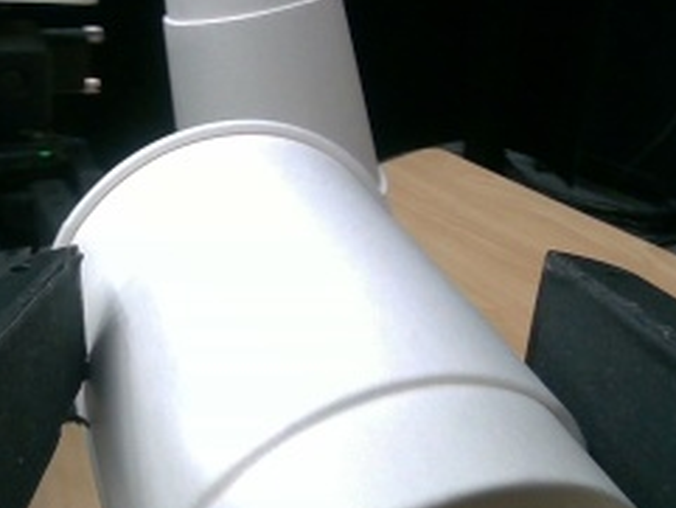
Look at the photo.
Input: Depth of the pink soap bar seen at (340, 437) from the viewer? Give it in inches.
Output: No pink soap bar in view, so I can't say.
Input: Any cup in view? Yes or no?
Output: Yes
Input: If you stretched a string from the spot at (408, 225) straight to the spot at (593, 307), how long would it be? Give it in inches.
Output: Around 23.7 in, point to point.
